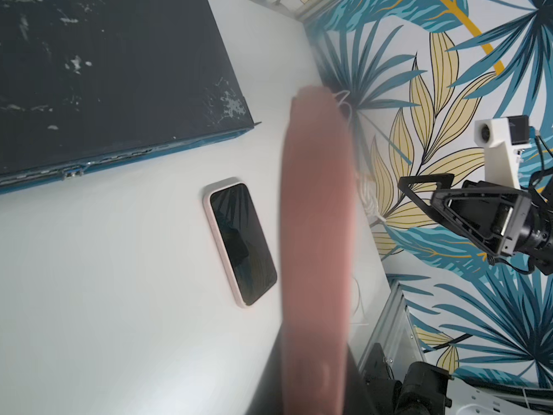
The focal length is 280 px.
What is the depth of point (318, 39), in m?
0.764
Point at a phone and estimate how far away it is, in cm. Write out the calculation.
Location: (230, 208)
Opposite edges: (221, 182), (259, 297)
Span in the image = √((259 - 221)² + (297 - 182)²) = 121 px
Real span ≈ 15.7 cm
Distance = focal length · real span / span in the image = 280 · 15.7 / 121 = 36.3 cm
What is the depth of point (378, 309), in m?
0.650
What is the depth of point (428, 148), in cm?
67.2
